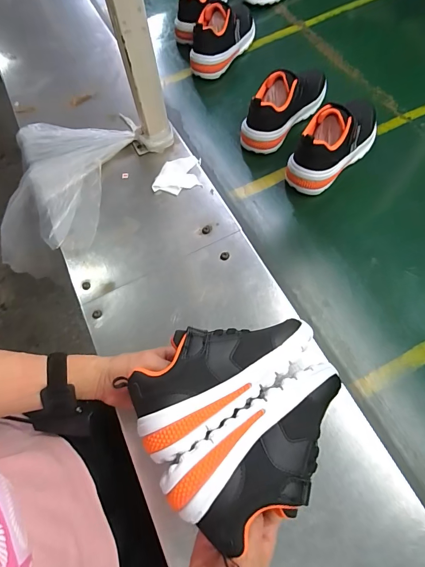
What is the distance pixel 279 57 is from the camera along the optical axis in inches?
29.72

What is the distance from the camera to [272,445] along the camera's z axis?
329mm

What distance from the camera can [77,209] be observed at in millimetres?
580

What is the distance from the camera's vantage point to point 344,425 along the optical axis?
1.378 ft

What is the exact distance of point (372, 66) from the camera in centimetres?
106.8

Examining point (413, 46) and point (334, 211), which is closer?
point (334, 211)

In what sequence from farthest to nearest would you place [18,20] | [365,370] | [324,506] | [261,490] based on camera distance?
[18,20] → [365,370] → [324,506] → [261,490]

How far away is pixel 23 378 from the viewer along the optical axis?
36.9 cm

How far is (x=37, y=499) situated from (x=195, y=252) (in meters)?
0.357

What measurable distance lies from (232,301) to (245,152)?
1.088 feet

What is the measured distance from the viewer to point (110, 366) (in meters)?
0.391

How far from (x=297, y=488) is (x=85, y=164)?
1.928 feet

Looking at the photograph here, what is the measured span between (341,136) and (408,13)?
71.6 centimetres

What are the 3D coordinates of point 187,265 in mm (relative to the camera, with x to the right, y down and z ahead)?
(-40, -28, 525)

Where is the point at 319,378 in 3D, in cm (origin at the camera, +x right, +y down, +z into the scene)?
(10.9, 9.7, 36.2)

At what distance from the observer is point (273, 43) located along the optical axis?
80.4 cm

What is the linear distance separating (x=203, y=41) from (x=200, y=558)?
2.834 feet

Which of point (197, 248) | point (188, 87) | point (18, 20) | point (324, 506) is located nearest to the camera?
point (324, 506)

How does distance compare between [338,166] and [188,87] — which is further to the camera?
[188,87]

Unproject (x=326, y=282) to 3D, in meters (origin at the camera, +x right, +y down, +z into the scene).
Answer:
(0.173, -0.002, 0.541)

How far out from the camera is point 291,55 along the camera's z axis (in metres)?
0.738

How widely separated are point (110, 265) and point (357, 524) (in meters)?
0.452
